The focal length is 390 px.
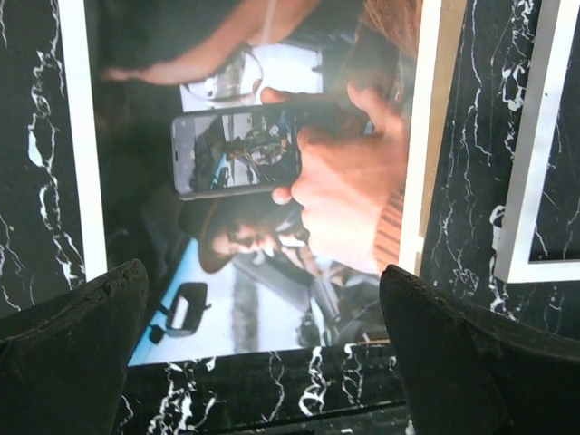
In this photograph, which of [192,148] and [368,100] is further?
[368,100]

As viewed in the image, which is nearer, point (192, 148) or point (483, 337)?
point (483, 337)

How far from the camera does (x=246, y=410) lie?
392mm

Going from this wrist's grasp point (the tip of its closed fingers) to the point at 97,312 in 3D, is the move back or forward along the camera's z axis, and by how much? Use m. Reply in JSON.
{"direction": "back", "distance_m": 0.047}

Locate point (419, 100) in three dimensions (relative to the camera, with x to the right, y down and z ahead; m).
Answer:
(0.113, -0.103, 0.351)

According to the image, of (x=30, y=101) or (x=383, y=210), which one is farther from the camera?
(x=383, y=210)

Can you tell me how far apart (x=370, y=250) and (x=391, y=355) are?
0.126 m

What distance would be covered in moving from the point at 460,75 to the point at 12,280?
0.427 m

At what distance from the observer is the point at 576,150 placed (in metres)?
0.411

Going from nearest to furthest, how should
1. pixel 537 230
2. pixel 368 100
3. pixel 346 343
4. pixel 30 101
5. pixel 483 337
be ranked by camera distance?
pixel 483 337 < pixel 30 101 < pixel 368 100 < pixel 346 343 < pixel 537 230

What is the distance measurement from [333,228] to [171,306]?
161mm

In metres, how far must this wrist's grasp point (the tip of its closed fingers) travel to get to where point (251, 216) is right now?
0.194

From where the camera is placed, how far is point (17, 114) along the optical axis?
28.1cm

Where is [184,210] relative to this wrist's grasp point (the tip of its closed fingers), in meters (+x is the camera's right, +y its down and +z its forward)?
(-0.078, -0.025, 0.177)

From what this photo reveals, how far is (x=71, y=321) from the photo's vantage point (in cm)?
8.8

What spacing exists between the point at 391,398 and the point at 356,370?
0.061 m

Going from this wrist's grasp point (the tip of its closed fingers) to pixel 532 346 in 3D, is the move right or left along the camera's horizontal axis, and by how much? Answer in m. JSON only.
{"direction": "right", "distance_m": 0.055}

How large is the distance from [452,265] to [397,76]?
197 millimetres

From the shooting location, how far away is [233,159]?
326 mm

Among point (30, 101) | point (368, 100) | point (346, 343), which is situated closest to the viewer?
point (30, 101)

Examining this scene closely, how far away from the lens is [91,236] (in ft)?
1.025

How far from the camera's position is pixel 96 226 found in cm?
31.1

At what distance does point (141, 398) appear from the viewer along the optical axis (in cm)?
36.0

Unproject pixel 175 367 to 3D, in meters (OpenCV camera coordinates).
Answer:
(-0.108, 0.141, 0.360)

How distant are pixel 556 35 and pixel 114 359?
1.398 feet

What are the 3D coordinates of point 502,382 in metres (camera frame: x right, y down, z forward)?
(0.039, 0.030, 0.073)

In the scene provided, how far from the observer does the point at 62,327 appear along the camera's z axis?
8.5 centimetres
